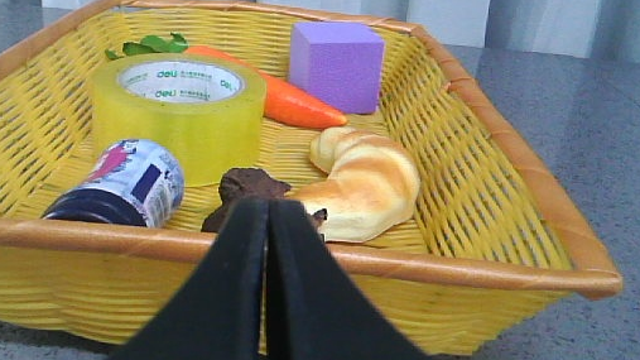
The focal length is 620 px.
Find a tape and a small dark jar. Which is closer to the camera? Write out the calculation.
Tape: pixel (179, 118), depth ≈ 35.2 cm
Small dark jar: pixel (125, 185), depth ≈ 26.9 cm
Compare the depths: 26.9 < 35.2
Closer: small dark jar
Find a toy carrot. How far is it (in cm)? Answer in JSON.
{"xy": [290, 97], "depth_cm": 46.2}
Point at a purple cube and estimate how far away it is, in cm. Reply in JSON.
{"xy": [333, 65], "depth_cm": 47.4}
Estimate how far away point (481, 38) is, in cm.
74.7
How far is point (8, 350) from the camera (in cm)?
25.2
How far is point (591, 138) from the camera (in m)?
0.514
